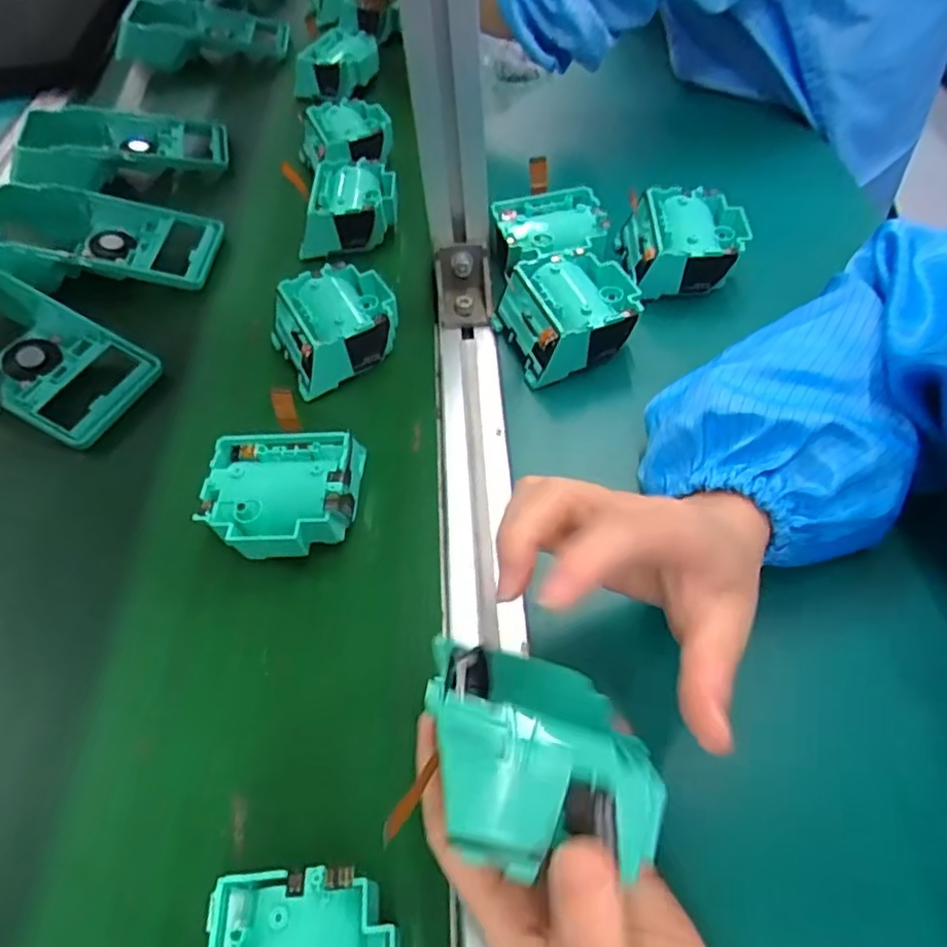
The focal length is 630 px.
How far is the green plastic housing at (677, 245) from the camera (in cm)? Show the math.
Endpoints: (618, 237), (752, 237)
Physical size: about 9.3 cm
Size in the image = 752 - 618 = 134 px
Distance = focal length * physical size / size in the image = 630 * 9.3 / 134 = 43.7 cm
